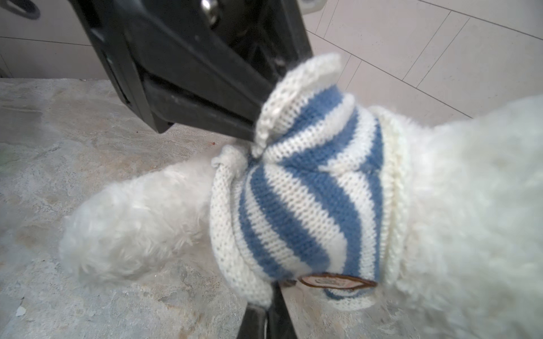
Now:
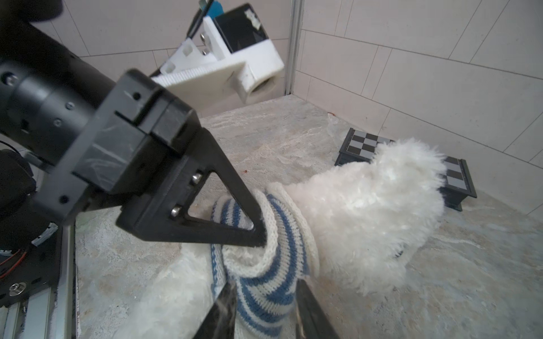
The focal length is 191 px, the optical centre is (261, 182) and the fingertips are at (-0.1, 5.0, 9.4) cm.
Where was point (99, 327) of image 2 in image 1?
[16, 282]
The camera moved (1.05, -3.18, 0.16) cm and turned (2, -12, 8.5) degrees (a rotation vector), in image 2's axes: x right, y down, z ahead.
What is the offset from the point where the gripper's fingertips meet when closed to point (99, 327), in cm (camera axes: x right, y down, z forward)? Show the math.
In image 1: (16, 282)
Lens distortion: small, but non-square pixels can throw off triangulation
Estimated depth ≈ 23.2 cm
Right of the camera ≈ -19.7 cm
Down from the camera ≈ 16.5 cm
From the fingertips = (right, down, depth) − fingertips = (-19.7, 16.5, 23.2) − (-0.1, 5.0, 9.4) = (-19.6, 11.5, 13.8) cm
Would closing now pinch that exact spot? no
